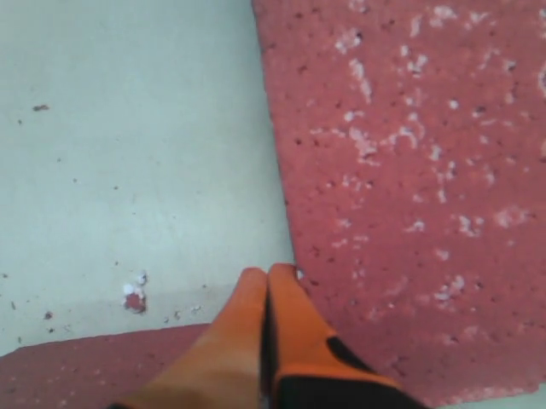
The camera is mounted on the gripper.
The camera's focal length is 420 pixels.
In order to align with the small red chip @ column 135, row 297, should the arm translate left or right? left
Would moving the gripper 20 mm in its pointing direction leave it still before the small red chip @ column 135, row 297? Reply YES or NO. YES
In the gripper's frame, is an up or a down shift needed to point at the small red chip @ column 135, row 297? down
